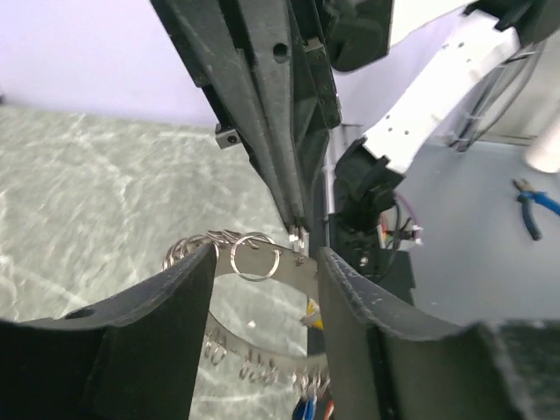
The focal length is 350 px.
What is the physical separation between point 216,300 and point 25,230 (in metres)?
0.317

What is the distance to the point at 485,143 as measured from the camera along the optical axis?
0.769 metres

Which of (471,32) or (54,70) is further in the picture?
(54,70)

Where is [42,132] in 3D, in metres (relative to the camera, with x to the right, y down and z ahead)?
(-0.471, -0.154, 0.675)

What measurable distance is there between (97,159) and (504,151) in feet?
2.779

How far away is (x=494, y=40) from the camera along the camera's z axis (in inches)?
14.55

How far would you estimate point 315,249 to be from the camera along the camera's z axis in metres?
0.539

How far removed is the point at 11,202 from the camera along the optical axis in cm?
55.0

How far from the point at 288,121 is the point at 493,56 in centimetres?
34.7

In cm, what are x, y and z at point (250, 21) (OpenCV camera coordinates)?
(-1.3, -8.1, 14.8)

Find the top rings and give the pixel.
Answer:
[254,256]

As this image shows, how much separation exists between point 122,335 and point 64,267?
1.640ft

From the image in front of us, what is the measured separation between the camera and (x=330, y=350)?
4.35 inches

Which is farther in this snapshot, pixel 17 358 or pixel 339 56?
pixel 339 56

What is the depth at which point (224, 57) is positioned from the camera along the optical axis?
15.3 centimetres

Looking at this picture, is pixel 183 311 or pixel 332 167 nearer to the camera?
pixel 183 311

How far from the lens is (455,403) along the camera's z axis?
0.040 meters

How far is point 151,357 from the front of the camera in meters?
0.078
